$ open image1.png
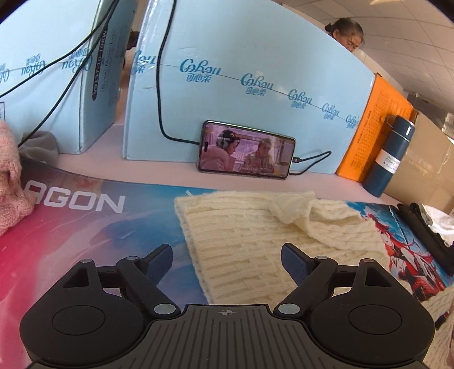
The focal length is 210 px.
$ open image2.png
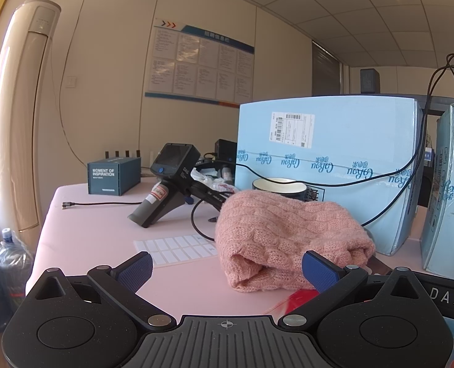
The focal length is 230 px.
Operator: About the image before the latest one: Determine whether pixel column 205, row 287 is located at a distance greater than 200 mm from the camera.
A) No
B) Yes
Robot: A
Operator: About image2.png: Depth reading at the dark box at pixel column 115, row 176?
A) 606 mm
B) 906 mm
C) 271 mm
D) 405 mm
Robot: A
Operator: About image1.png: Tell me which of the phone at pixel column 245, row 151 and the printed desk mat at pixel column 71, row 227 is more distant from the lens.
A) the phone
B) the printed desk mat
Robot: A
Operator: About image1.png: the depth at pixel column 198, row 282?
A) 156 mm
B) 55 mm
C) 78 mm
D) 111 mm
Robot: A
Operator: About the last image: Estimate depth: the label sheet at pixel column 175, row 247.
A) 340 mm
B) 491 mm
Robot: A
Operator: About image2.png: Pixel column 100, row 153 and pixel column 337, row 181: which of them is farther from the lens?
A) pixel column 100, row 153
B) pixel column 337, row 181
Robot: A
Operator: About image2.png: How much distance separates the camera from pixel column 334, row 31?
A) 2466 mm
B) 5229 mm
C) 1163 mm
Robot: A
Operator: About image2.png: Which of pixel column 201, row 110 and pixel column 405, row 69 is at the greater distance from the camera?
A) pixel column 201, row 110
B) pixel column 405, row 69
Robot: B
